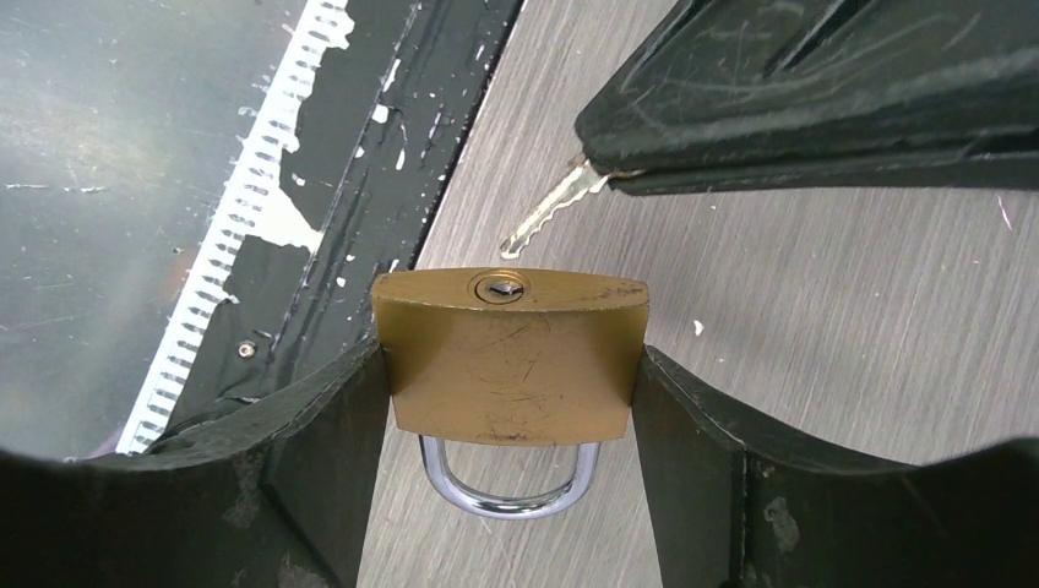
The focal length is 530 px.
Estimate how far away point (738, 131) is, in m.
0.087
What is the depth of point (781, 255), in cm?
36.5
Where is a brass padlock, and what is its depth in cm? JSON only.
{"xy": [513, 342], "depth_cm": 12.6}
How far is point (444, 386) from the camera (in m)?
0.138
